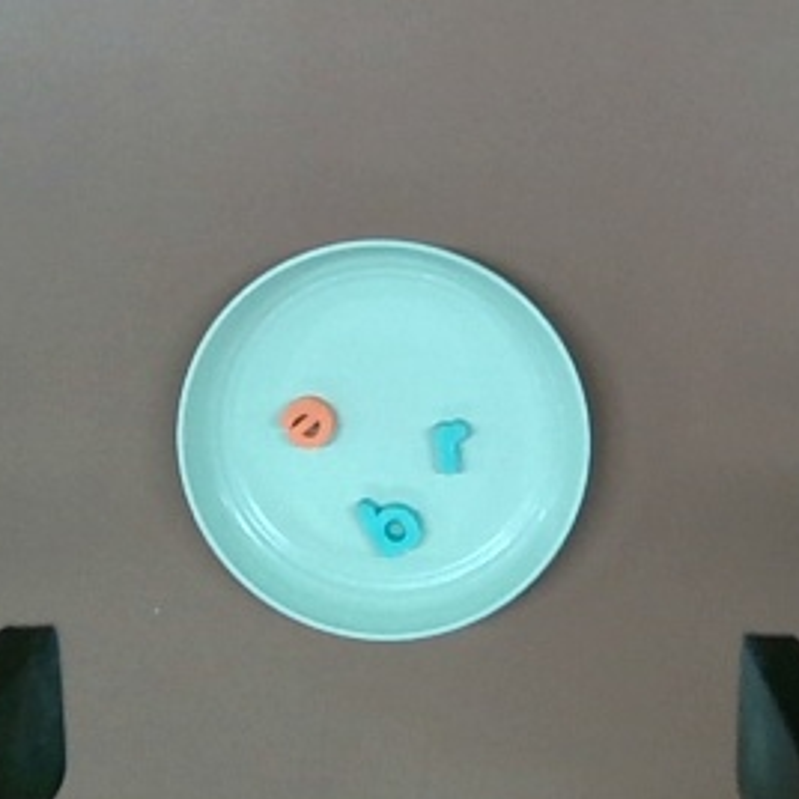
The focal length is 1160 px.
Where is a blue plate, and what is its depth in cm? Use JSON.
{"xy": [398, 526], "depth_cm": 57.2}
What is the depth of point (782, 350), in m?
0.562
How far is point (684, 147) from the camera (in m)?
0.552
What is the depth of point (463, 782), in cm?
59.6
